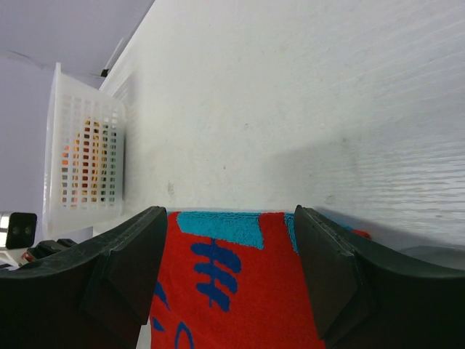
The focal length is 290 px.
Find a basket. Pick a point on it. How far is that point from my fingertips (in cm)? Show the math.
Where the fingertips would meet: pixel (225, 209), depth ≈ 14.9 cm
Basket: pixel (84, 160), depth ≈ 41.9 cm
Ahead = object depth - fingertip depth = 41.9 - 14.9 = 27.0 cm
Right of the fingertips ≈ -21.3 cm
Down from the fingertips ≈ -3.8 cm
Straight-line distance = sqrt(ahead^2 + right^2 + down^2) = sqrt(27.0^2 + (-21.3)^2 + (-3.8)^2) = 34.6 cm
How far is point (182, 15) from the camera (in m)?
0.318
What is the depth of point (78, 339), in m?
0.068
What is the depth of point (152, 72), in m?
0.390
